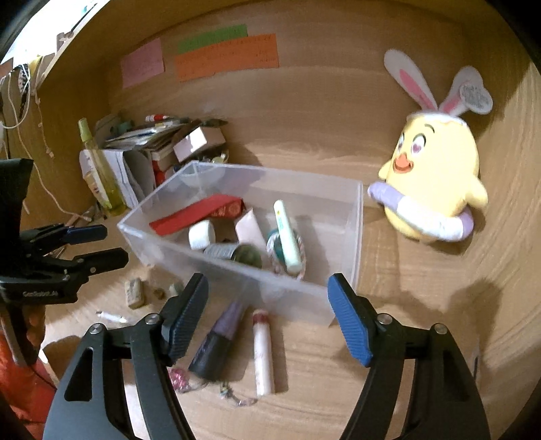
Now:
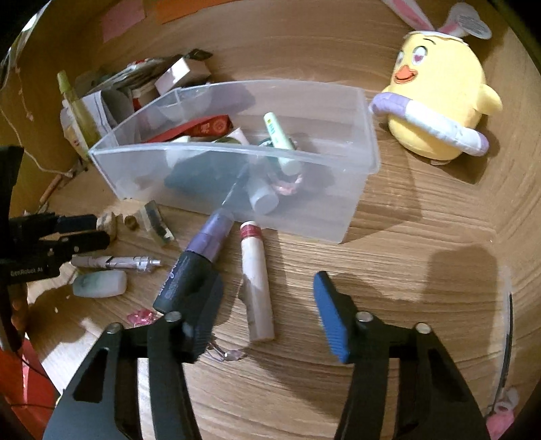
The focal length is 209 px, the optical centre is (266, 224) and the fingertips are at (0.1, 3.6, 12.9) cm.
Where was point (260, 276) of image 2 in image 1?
[267, 352]
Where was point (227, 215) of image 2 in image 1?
[242, 303]
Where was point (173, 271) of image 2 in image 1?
[204, 347]
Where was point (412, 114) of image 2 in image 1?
[401, 213]
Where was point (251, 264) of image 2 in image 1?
[260, 343]
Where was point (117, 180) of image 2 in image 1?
[142, 250]
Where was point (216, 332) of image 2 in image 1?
[233, 386]
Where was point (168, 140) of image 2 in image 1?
[190, 223]
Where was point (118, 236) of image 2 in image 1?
[146, 302]
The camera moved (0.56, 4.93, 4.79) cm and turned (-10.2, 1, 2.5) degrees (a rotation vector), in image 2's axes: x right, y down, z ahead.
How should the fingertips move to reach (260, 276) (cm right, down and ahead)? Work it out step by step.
Same point in image 1: (267, 352)
Lens distortion: too large to triangulate
Depth by eye: about 12.7 cm
Right of the camera = (x - centre x) * depth / focal length = (260 - 266) * 12.7 / 209 = -0.4 cm
Down from the camera = (y - centre y) * depth / focal length = (276 - 224) * 12.7 / 209 = 3.2 cm
Offset = (right, down, depth) - fingertips = (-0.4, 3.2, 12.7) - (0.1, 3.6, 12.9) = (-0.5, -0.4, -0.2) cm
Between the fingers? yes
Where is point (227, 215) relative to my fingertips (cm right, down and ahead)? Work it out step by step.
Same point in image 1: (242, 303)
Lens distortion: too large to triangulate
Depth by eye: about 16.3 cm
Right of the camera = (x - centre x) * depth / focal length = (227 - 266) * 16.3 / 209 = -3.0 cm
Down from the camera = (y - centre y) * depth / focal length = (215 - 224) * 16.3 / 209 = -0.7 cm
Offset = (right, down, depth) - fingertips = (-3.0, -0.7, 16.3) - (0.1, 3.6, 12.9) = (-3.1, -4.3, 3.4) cm
Between the fingers? no
